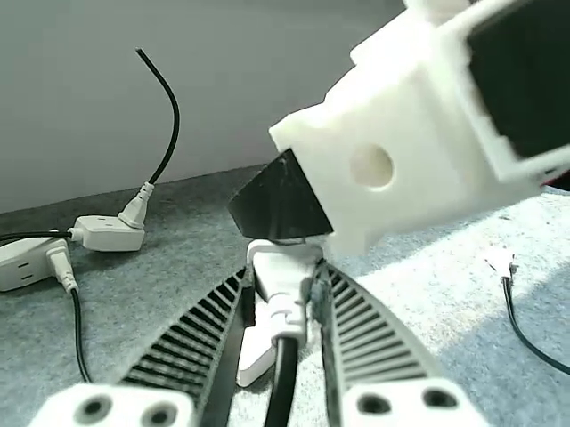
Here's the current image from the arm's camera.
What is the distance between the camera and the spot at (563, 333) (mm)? 289 millimeters.
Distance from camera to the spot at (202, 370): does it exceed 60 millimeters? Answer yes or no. Yes.
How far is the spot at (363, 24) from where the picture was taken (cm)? 58 centimeters or so.
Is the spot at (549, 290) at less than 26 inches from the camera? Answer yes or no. Yes.
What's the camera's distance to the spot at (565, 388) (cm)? The spot at (565, 388) sits about 24 centimeters away.
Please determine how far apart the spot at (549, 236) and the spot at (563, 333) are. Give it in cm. roughly 17 centimeters
